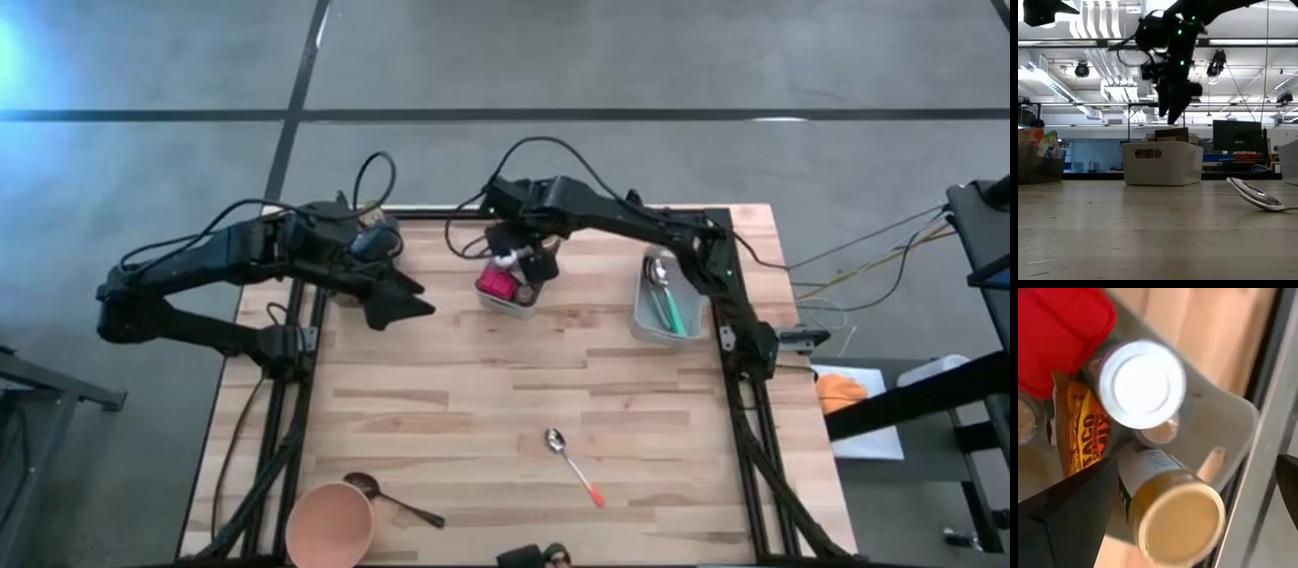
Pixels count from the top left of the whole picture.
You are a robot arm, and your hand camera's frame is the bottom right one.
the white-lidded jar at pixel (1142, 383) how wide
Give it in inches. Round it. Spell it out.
two inches
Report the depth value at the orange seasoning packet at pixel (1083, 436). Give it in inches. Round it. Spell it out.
six inches
